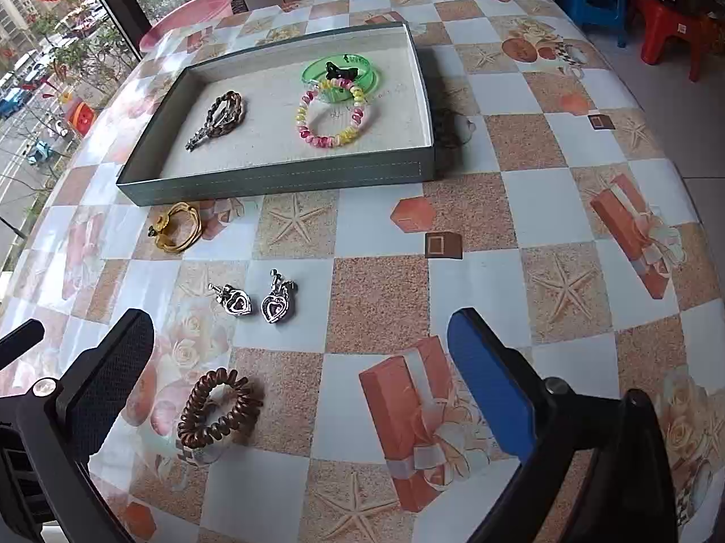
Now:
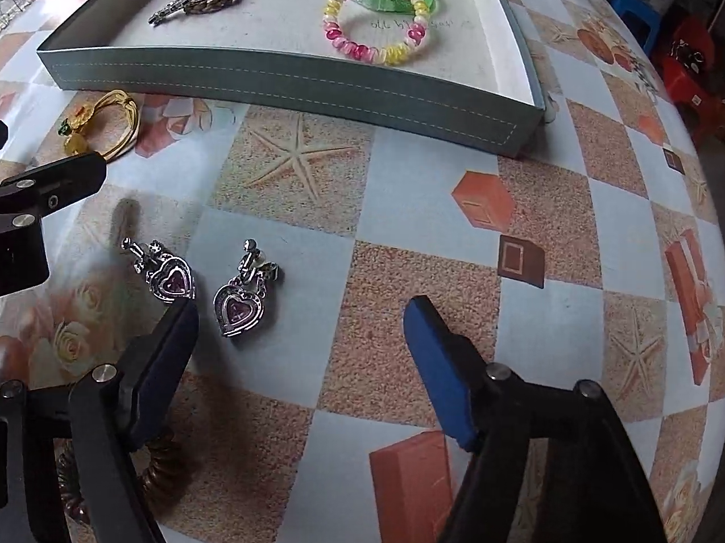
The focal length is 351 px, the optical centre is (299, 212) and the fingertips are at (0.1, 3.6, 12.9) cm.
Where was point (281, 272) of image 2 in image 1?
[295, 284]
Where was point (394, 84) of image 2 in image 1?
[343, 163]
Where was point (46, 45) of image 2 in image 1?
[120, 180]
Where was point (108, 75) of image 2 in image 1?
[171, 193]
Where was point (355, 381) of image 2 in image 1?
[343, 334]
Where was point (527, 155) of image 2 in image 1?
[445, 174]
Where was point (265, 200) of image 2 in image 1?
[282, 249]
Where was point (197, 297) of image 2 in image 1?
[252, 308]
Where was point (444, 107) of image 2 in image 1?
[375, 166]
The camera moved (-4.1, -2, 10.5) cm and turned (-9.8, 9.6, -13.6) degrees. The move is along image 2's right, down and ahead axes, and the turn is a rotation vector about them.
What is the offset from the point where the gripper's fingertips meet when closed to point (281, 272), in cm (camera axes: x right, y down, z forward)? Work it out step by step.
In image 1: (295, 284)
Lens distortion: small
With the camera's turn undone = (295, 284) rotated by (9.8, -9.6, 13.6) degrees = (227, 214)
Parallax in y = 214 − 272 = -58 px
Pixels from centre = 214 − 212 = 2 px
Depth = (focal length × move down − pixels from centre × move ahead) ÷ parallax = (351 × (-2) − 2 × 10.5) ÷ (-58) = (-702 − 21) ÷ (-58) = -723 ÷ (-58) = 12.5 cm
Right of the camera = (x − centre x) × depth ÷ focal length = (281 − 299) × 12.5 ÷ 351 = -0.6 cm
Down from the camera = (y − centre y) × depth ÷ focal length = (272 − 212) × 12.5 ÷ 351 = 2.1 cm
Offset = (right, down, depth) − fingertips = (-0.6, 2.1, 12.5) − (0.1, 3.6, 12.9) = (-0.7, -1.5, -0.4) cm
Between the fingers? maybe
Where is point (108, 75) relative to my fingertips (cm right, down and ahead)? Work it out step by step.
In image 1: (171, 193)
Lens distortion: too large to triangulate
Depth ≈ 17.0 cm
Right of the camera ≈ -11.1 cm
Down from the camera ≈ -8.0 cm
Offset = (right, down, depth) − fingertips = (-11.1, -8.0, 17.0) − (0.1, 3.6, 12.9) = (-11.2, -11.6, 4.1) cm
Between the fingers? no
